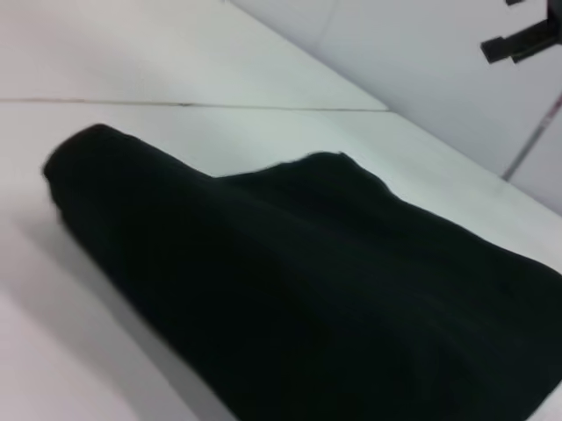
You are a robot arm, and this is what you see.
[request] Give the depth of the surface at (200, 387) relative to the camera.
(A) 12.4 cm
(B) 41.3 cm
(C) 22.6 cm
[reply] (C)
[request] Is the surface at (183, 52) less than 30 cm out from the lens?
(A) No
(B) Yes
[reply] (A)
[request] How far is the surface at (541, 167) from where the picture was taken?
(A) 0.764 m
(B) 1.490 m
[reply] (A)
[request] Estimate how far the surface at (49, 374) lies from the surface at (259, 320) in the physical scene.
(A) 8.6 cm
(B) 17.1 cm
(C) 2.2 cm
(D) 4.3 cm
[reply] (A)
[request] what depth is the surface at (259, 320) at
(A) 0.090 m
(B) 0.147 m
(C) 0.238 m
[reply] (C)
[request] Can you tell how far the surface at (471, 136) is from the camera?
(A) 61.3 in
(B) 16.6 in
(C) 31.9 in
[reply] (C)
